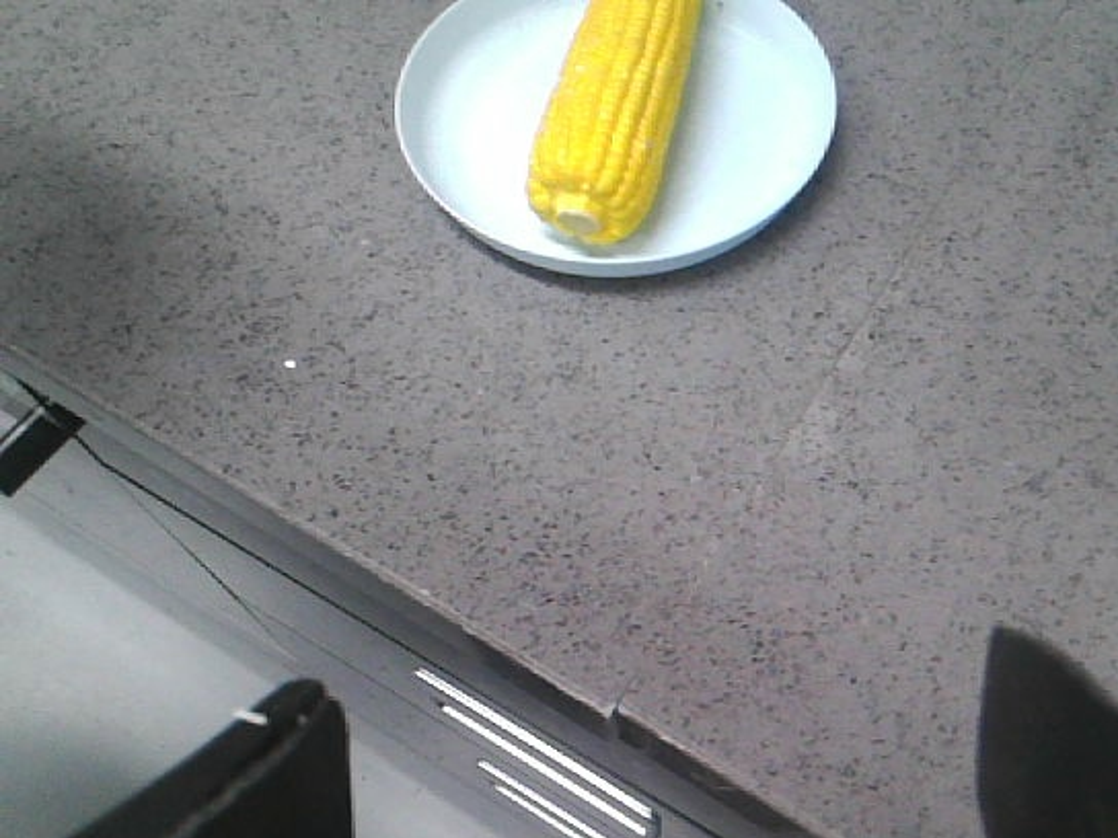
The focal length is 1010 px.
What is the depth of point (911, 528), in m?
0.351
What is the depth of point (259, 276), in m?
0.404
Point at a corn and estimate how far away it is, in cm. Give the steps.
Pixel: (613, 107)
Opposite edges: (552, 98), (673, 129)
Apparent span = √((673 − 552)² + (129 − 98)²) = 125 px
True span ≈ 4.9 cm
Distance = focal length × true span / apparent span = 1010 × 4.9 / 125 = 39.6 cm
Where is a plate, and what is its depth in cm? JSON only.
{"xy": [477, 81], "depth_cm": 45.3}
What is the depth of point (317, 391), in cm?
37.8
